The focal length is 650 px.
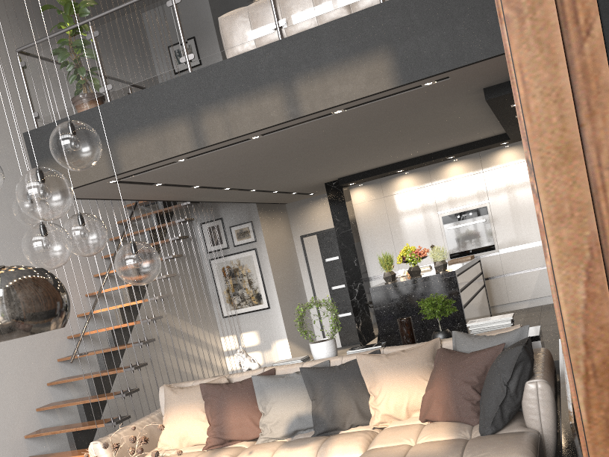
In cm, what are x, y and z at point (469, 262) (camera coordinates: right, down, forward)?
(188, 39, 741)

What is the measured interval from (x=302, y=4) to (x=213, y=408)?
123 inches

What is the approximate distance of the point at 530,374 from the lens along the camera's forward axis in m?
3.53

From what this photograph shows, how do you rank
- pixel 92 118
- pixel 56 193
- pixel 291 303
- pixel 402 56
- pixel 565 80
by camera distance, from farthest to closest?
pixel 291 303, pixel 92 118, pixel 402 56, pixel 56 193, pixel 565 80

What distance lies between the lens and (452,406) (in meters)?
3.81

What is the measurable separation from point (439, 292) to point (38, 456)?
4406mm

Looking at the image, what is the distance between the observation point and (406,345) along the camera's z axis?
4.60 m

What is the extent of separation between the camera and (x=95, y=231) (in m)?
3.57

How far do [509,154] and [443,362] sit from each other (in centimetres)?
581

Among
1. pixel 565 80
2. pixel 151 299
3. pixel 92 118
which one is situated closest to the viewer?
pixel 565 80

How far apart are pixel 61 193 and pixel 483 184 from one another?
734 centimetres

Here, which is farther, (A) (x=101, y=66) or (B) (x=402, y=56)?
(A) (x=101, y=66)

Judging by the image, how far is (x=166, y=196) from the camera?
7675 millimetres

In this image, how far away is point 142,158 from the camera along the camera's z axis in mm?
5758

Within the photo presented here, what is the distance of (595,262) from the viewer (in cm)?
57

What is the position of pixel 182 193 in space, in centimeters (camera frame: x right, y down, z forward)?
(-140, -39, 773)

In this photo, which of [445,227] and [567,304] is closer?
[567,304]

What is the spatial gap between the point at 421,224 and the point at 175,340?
13.1ft

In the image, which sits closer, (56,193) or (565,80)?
(565,80)

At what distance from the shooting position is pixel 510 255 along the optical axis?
920cm

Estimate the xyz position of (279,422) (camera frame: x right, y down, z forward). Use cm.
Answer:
(-18, 134, 441)

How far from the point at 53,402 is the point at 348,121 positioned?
4463 millimetres

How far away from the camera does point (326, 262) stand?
1131cm
